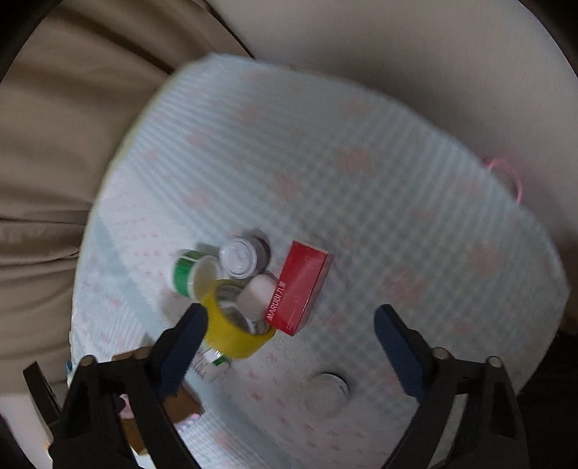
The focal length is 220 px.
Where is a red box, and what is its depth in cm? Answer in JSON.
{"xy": [299, 288], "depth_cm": 24.3}
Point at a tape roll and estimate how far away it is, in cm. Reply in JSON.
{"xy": [232, 328], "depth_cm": 22.0}
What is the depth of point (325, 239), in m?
0.287
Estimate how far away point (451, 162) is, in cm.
23.0
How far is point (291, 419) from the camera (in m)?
0.289
